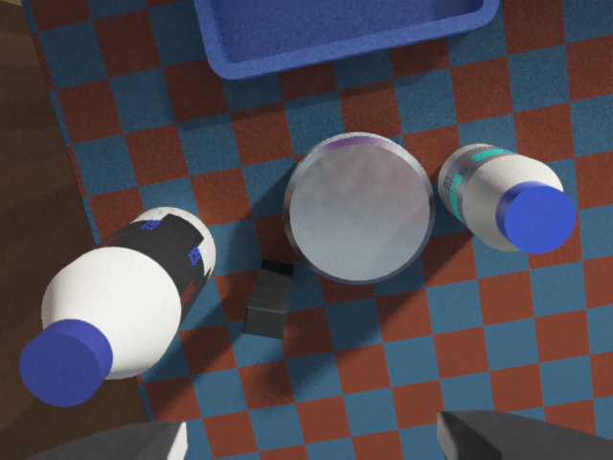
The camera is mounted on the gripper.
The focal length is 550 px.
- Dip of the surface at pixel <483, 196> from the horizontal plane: 63 deg
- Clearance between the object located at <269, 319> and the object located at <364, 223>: 1.3 cm
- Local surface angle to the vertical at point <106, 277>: 29 deg
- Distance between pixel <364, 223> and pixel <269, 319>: 7.6 cm
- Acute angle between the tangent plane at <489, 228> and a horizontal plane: 63 deg
